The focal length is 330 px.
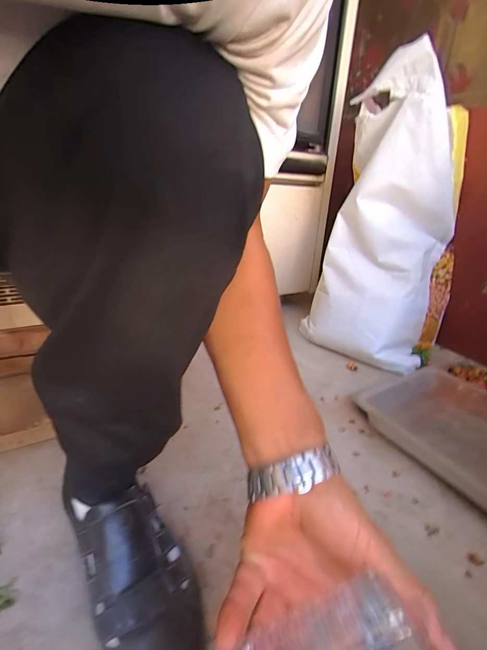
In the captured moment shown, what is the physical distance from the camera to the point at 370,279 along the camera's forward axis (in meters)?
0.77

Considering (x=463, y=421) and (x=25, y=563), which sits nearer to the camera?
(x=25, y=563)

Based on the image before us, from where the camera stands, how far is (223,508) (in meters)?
0.44

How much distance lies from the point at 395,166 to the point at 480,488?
2.002 ft

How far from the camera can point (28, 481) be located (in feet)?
1.55

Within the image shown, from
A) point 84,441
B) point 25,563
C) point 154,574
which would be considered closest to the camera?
point 84,441

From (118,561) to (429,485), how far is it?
435mm

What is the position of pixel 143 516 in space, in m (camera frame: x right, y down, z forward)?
(-0.107, 0.204, 0.351)

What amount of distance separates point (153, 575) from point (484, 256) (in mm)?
839

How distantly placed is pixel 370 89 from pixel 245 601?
0.85m

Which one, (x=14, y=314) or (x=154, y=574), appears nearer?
(x=154, y=574)

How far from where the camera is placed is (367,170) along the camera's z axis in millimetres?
718

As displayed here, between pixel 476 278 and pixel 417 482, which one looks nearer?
pixel 417 482

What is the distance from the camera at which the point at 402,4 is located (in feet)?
2.76

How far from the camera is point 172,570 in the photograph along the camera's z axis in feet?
1.09

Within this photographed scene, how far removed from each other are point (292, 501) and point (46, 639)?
0.30 m

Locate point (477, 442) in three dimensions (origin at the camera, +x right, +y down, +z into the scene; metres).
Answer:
(0.375, 0.188, 0.527)

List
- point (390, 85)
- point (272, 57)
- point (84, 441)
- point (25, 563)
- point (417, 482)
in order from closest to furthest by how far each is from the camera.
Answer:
1. point (272, 57)
2. point (84, 441)
3. point (25, 563)
4. point (417, 482)
5. point (390, 85)

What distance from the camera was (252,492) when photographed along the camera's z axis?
0.22 m

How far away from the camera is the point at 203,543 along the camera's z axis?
399 mm

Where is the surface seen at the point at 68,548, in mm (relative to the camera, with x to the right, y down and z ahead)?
(-203, 258, 382)

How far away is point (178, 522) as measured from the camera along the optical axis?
424mm

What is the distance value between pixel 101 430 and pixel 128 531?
0.445 ft
